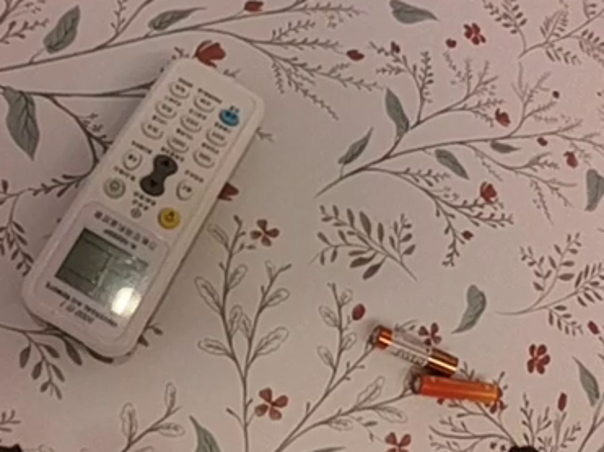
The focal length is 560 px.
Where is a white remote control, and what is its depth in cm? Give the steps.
Pixel: (109, 260)
Edges: (91, 175), (196, 234)
Span in the image = √((196 - 91)² + (234 - 175)²) = 120 px
Real span ≈ 4.8 cm
Distance = focal length · real span / span in the image = 560 · 4.8 / 120 = 22.4 cm
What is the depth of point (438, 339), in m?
0.251
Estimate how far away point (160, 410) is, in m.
0.213
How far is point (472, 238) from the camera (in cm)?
27.3
